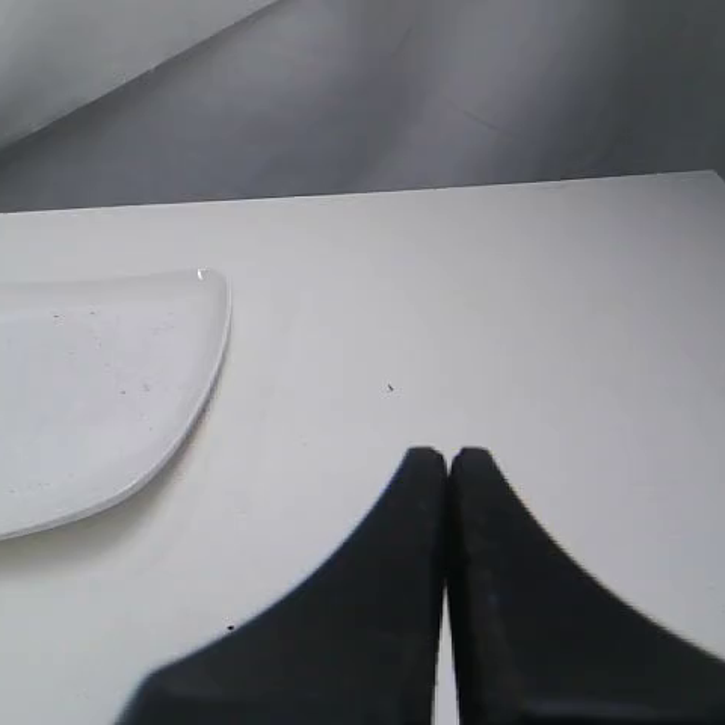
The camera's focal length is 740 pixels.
tcp to the plate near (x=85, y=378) along the approach axis, how far
Options: 60.3 cm | 118.0 cm | 30.8 cm | 15.7 cm
30.8 cm
Would you say the plate is left or right of the gripper?
Options: left | right
left
